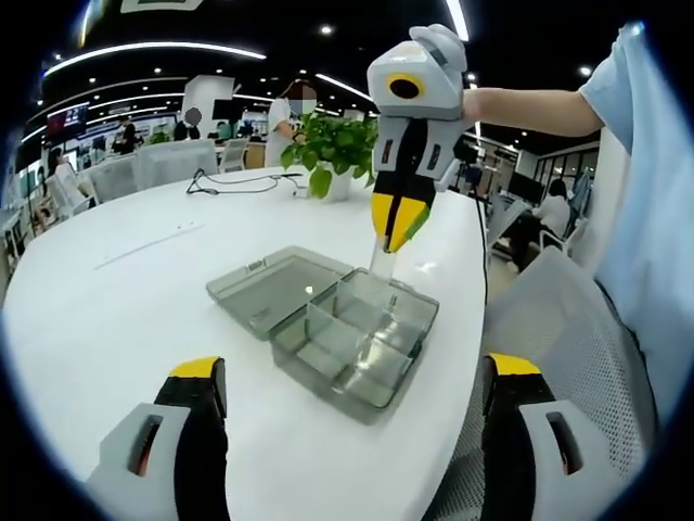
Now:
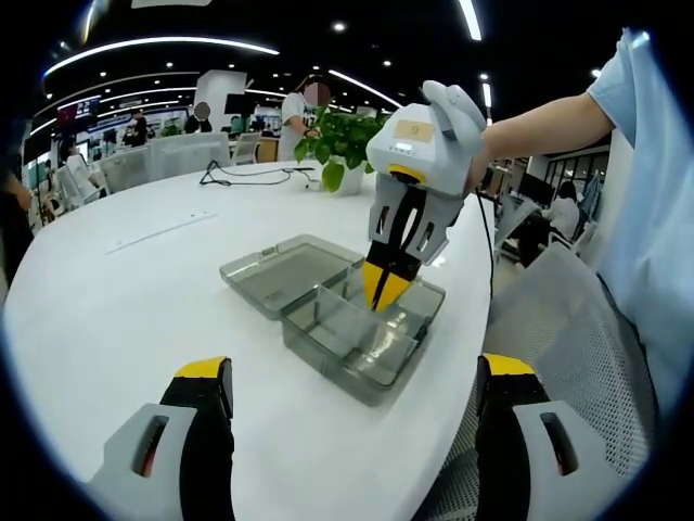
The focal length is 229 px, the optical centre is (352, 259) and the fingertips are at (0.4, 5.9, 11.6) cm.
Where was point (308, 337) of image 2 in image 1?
[297, 358]
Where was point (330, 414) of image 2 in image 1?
[324, 434]
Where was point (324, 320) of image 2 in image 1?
[315, 336]
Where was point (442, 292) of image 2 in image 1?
[436, 303]
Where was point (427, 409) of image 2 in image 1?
[424, 426]
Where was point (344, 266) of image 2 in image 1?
[333, 280]
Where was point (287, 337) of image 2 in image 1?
[277, 356]
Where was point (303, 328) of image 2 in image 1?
[291, 349]
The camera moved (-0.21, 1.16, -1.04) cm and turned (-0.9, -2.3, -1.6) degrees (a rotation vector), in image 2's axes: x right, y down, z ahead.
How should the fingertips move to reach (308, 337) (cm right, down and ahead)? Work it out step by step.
Same point in image 1: (297, 358)
Lens distortion: too large to triangulate
Depth by eye ~ 17.5 cm
Right of the camera ~ -3.6 cm
Down from the camera ~ 6.3 cm
From the fingertips = (right, down, depth) - fingertips = (-3.6, 6.3, 17.5) - (0.4, 5.9, 11.6) = (-4.0, 0.4, 5.9) cm
Between the fingers? no
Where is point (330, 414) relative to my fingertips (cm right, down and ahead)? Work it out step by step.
Same point in image 1: (324, 434)
Lens distortion: too large to triangulate
Depth by eye ~ 15.9 cm
Right of the camera ~ -1.9 cm
Down from the camera ~ 12.9 cm
From the fingertips = (right, down, depth) - fingertips = (-1.9, 12.9, 15.9) - (0.4, 5.9, 11.6) = (-2.3, 7.0, 4.3) cm
Between the fingers? no
